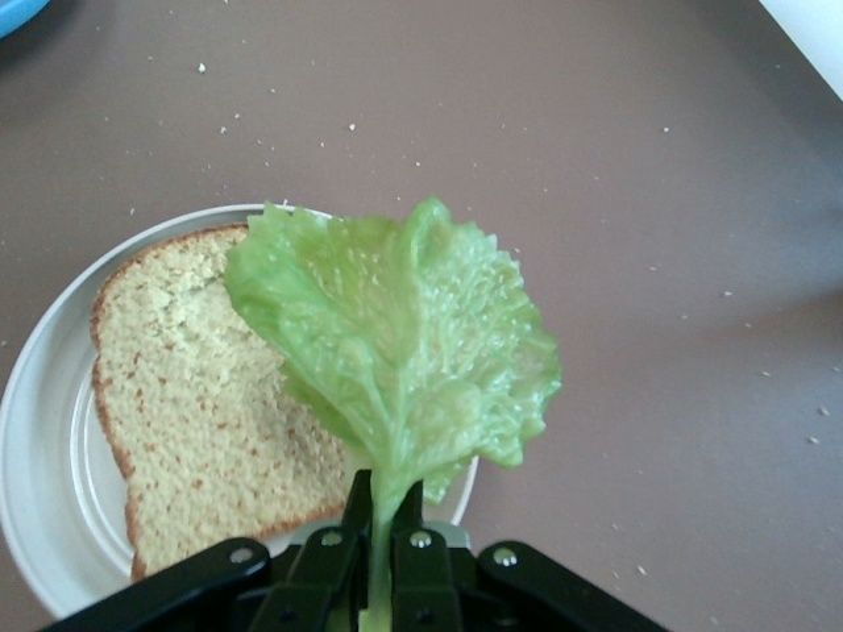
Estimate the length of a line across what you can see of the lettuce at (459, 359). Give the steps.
Real span ≈ 8.0 cm
Opposite edges: (321, 419), (540, 324)
Span in the image = √((540 − 321)² + (419 − 324)²) = 239 px
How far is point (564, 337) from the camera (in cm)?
27.5
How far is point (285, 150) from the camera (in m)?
0.286
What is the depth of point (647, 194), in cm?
31.1
